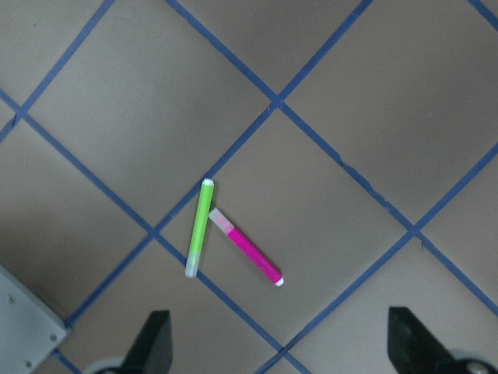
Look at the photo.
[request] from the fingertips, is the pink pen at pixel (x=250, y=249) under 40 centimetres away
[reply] yep
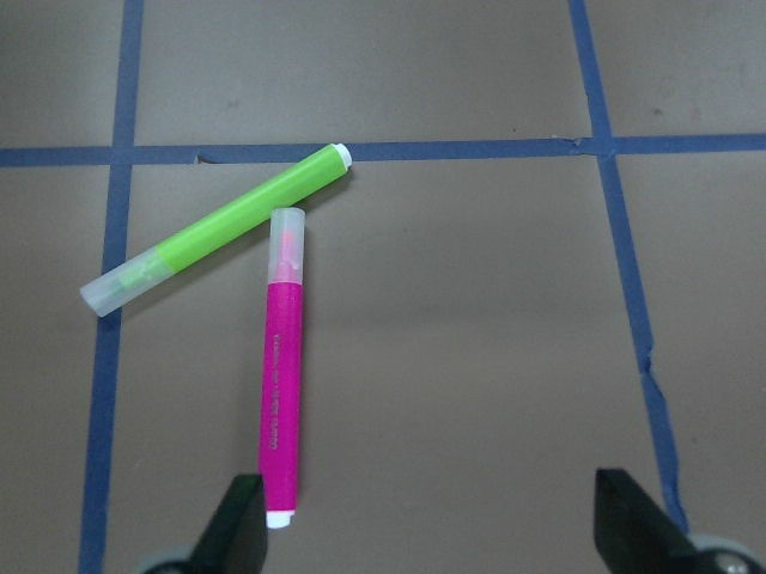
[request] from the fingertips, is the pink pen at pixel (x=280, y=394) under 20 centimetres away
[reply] yep
